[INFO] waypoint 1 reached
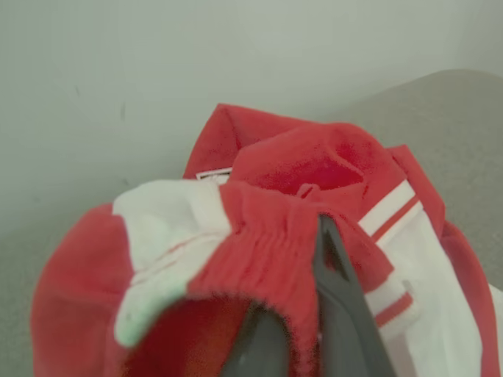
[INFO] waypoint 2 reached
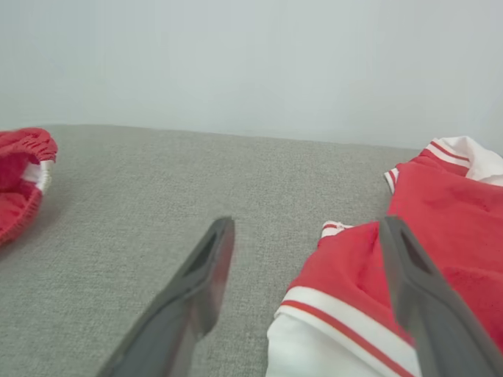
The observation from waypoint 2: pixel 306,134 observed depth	59.2 cm
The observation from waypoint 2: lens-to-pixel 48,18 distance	55.7 cm
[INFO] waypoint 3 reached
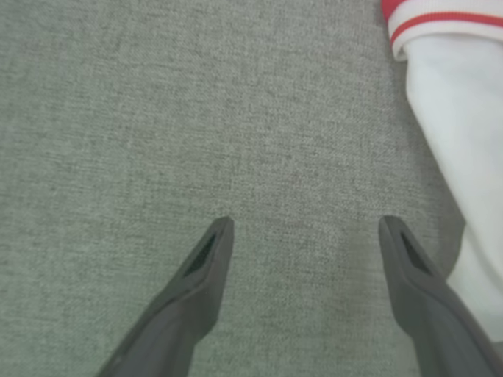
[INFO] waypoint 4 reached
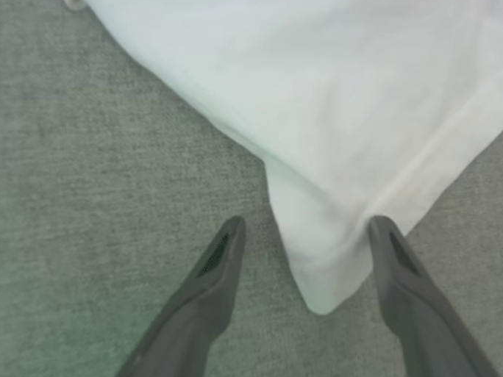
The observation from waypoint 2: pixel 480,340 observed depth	5.9 cm
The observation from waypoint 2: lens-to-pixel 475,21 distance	47.7 cm
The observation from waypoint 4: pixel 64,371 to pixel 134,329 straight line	2.0 cm
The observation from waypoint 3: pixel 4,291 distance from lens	11.5 cm
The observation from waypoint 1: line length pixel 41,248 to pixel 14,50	20.5 cm
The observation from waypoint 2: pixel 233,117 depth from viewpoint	59.7 cm
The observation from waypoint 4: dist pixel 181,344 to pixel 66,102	7.2 cm
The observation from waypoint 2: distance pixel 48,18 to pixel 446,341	65.1 cm
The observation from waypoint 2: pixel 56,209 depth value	29.9 cm
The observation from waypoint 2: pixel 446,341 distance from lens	6.2 cm
